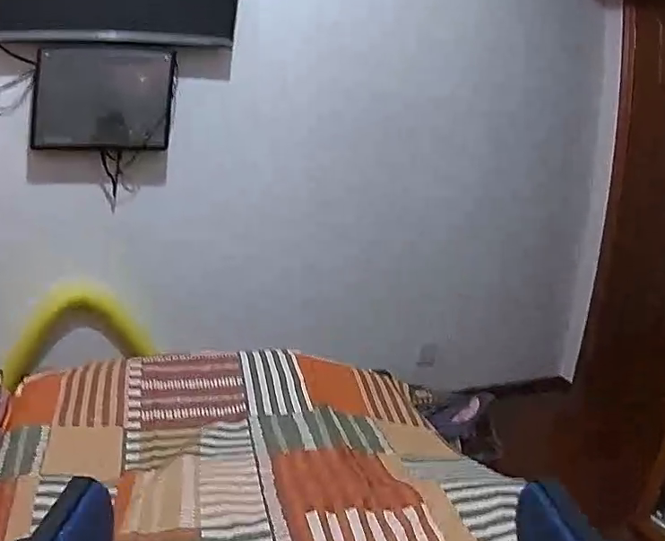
Give the depth of the point at [456, 248] relative to the camera. Roughly is fine. Reply in plain English.
Maybe 207cm.
So which is further, the patchwork bed at [227, 470] or the point at [262, 179]? Reply in plain English.
That would be the point at [262, 179].
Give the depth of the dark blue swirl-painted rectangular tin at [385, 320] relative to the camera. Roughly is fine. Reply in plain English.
I can't spot any dark blue swirl-painted rectangular tin.
